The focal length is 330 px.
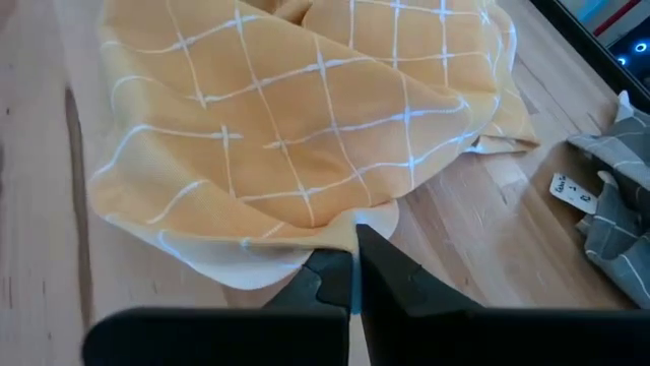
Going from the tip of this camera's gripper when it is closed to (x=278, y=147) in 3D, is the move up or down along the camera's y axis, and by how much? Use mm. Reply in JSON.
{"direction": "up", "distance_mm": 36}

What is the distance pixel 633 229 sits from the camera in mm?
249

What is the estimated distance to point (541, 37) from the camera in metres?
0.443

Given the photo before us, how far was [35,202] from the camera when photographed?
0.155 m

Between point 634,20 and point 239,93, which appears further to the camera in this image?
point 634,20

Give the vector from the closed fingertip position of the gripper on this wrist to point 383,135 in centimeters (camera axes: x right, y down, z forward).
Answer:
(2.0, -4.2, 5.6)

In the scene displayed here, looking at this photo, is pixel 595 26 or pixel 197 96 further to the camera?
pixel 595 26

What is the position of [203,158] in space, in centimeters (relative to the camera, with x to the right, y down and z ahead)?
(-5.5, -1.2, 15.3)

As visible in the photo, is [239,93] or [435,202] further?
[435,202]

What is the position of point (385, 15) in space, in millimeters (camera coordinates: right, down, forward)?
(36, -97, 191)

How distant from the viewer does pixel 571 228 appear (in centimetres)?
27.2

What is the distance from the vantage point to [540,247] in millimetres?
250

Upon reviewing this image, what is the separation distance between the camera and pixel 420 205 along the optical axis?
0.760ft

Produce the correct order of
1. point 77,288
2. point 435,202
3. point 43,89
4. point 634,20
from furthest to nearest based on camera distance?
point 634,20, point 435,202, point 43,89, point 77,288

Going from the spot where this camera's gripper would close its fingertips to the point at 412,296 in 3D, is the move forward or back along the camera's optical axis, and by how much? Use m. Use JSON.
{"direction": "back", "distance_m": 0.048}

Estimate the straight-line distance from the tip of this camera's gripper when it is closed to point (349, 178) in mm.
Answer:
61

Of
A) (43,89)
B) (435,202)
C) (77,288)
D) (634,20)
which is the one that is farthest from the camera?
(634,20)

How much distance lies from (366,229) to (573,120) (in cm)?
38.4

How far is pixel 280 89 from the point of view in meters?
0.164

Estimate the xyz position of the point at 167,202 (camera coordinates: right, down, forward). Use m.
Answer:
(-0.063, 0.008, 0.133)

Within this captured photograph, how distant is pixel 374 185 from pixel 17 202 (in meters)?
0.169

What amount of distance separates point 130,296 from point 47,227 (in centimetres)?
5.1

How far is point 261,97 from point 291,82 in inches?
0.66

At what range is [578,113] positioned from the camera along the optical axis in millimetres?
373

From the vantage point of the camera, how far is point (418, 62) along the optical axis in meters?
0.193

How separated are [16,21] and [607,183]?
431 millimetres

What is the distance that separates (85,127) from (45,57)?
5.6cm
